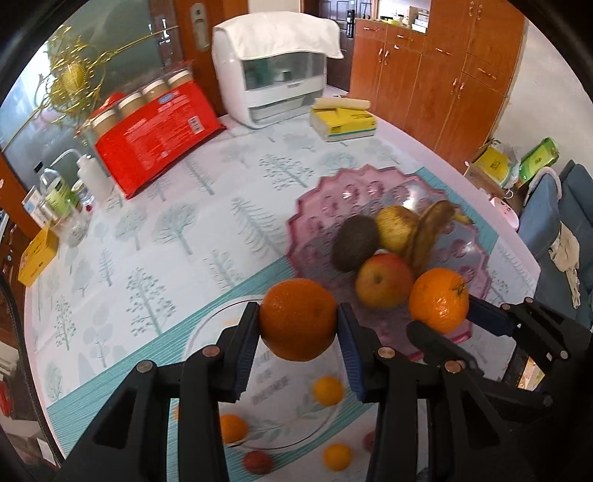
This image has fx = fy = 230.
Question: How far is pixel [488, 289] from where the picture was taken?
Answer: 8.1 inches

Question: Depth check: is pixel [480, 242] in front of pixel [261, 309] from the camera's point of view? Write 1 for yes and 0 for no.
Answer: 0

Question: How far is pixel [412, 95] beyond pixel [177, 167] as seen from the camera?
Answer: 35.4 inches

Question: Estimate the distance between the camera and pixel [190, 290].
Answer: 11.6 inches

Question: does pixel [219, 223] sit further than 6 inches away from the lens
Write 1 for yes and 0 for no.
Answer: 1

Question: Distance of pixel [261, 309] relative to pixel [480, 242]?
Answer: 16.8 inches

